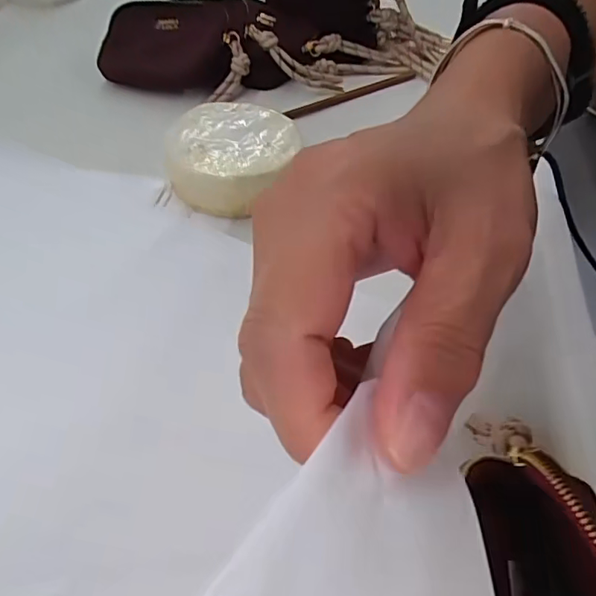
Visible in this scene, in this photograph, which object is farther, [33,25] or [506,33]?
[33,25]

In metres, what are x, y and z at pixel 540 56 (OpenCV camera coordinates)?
(0.090, -0.090, 0.193)

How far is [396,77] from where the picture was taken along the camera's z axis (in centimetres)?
50.4

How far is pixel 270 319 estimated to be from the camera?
10.5 cm

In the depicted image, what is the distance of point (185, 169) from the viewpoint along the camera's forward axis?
1.129 feet

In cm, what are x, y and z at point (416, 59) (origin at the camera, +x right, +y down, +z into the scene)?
(11.8, -23.7, 51.4)

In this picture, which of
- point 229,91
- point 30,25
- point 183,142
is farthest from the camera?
point 30,25

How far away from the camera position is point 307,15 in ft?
1.55

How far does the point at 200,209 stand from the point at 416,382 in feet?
0.90

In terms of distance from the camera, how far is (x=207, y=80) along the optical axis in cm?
46.0

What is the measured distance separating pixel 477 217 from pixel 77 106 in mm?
671

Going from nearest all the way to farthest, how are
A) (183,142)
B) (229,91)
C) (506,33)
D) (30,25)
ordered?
(506,33) → (183,142) → (229,91) → (30,25)

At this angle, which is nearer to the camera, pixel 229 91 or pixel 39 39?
pixel 229 91

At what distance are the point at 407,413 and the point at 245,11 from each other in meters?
0.48

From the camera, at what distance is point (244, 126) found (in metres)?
0.37

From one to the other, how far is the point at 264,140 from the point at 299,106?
106 mm

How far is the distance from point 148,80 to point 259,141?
166 millimetres

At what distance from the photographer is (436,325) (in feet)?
0.38

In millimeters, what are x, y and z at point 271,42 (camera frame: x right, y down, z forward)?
(-23, -224, 453)

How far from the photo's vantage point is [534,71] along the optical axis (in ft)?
0.64

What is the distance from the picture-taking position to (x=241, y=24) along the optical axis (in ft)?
1.51

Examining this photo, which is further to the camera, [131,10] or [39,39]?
[39,39]
